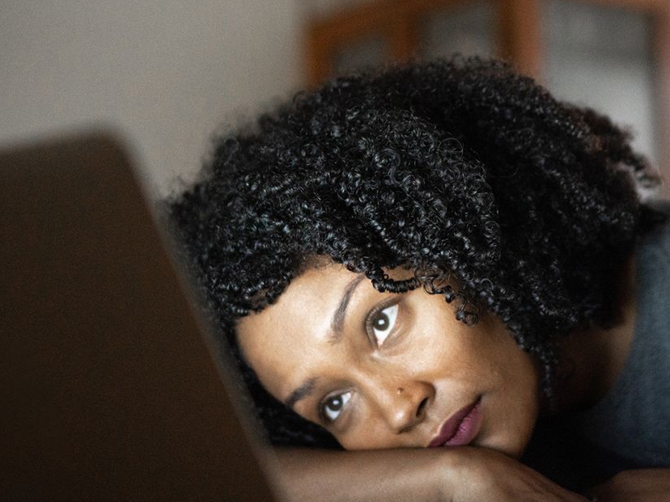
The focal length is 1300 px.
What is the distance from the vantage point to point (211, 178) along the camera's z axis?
1196mm

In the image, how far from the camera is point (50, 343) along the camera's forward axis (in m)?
0.51

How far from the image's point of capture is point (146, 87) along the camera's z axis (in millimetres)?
2937

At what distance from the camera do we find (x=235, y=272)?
1.05 meters

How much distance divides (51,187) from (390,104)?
2.24 feet

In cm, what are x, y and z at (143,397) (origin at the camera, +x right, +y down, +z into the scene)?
(-7, 5, 49)

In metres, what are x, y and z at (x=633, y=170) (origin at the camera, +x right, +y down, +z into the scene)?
(0.30, -0.08, 1.29)

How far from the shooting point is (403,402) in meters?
1.01

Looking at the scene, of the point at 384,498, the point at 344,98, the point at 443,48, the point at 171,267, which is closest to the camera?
the point at 171,267

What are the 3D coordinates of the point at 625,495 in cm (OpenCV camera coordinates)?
(20, 17, 88)

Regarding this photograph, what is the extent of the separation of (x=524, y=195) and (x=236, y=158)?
25 cm

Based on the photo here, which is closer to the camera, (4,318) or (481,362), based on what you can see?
(4,318)

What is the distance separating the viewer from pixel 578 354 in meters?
1.18

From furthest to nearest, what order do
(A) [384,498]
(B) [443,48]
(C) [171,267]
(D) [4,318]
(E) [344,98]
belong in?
1. (B) [443,48]
2. (E) [344,98]
3. (A) [384,498]
4. (D) [4,318]
5. (C) [171,267]

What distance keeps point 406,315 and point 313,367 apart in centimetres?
8

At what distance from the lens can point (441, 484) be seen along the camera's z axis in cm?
89

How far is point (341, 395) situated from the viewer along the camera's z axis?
42.2 inches

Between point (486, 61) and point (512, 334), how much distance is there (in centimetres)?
33

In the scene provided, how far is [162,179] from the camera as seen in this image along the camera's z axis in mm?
2921

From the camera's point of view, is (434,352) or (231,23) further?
(231,23)

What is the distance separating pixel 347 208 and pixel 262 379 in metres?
0.17

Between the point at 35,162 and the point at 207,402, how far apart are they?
10 centimetres

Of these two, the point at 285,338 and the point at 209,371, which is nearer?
the point at 209,371
